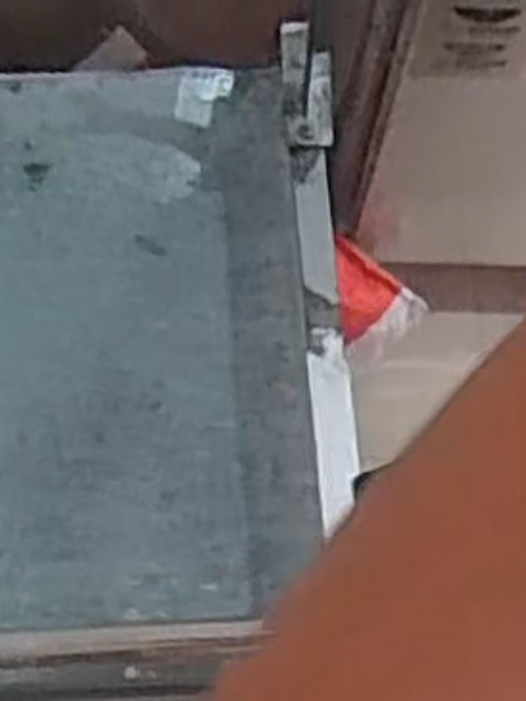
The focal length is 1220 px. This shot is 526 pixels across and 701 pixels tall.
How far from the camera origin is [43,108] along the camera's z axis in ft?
3.595

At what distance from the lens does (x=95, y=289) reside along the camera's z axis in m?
1.022

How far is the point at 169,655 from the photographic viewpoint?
45.6 cm

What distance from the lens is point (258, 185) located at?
1.088 m

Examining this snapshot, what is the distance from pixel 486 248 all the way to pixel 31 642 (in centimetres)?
121.7

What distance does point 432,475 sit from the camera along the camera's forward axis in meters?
0.289

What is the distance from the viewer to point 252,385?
993 mm

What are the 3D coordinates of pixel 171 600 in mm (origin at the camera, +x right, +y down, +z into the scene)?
(-68, 187, 901)

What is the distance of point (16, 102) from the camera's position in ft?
3.594

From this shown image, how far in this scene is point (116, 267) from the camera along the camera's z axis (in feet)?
3.414

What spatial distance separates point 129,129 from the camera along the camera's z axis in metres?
1.101

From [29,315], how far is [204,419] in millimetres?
170

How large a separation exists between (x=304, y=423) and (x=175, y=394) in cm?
10.6

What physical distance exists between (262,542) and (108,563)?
4.65 inches

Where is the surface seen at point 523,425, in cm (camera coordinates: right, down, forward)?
(5.8, 1.7, 27.8)

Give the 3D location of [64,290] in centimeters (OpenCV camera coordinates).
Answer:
(-16.6, -4.9, 101.9)

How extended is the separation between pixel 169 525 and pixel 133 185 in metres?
0.317
